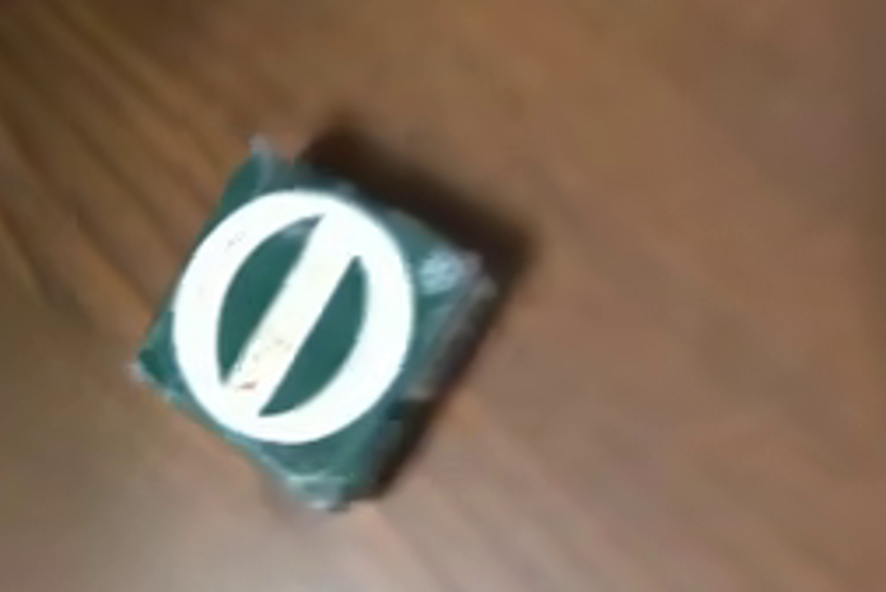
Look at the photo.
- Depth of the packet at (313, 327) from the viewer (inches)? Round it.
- ~10 inches
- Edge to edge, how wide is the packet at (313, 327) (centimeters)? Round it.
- ~7 centimeters
